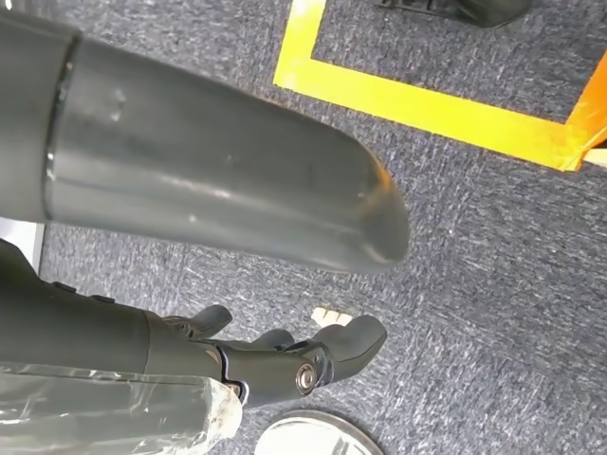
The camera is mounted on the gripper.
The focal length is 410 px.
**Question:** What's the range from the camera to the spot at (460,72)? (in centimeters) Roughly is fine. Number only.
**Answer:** 59

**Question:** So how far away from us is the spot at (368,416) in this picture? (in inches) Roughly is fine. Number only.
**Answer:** 29

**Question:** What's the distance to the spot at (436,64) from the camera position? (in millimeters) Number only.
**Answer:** 605

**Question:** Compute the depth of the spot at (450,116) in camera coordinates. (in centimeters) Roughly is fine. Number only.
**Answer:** 61

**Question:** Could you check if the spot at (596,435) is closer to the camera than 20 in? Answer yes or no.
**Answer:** No.

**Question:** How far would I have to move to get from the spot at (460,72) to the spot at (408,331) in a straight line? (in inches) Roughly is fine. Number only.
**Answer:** 16

